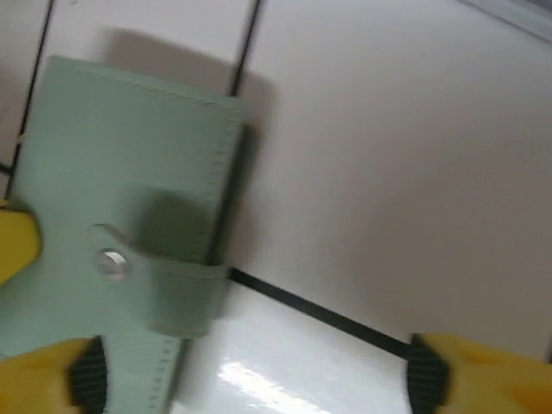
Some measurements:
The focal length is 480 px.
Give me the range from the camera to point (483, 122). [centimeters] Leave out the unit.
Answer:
11.4
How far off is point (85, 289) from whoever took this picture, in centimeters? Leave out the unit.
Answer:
14.6
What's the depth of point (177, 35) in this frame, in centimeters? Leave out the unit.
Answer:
15.6
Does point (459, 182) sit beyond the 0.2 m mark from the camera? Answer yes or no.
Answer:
no
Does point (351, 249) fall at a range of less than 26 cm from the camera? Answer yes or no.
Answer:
yes
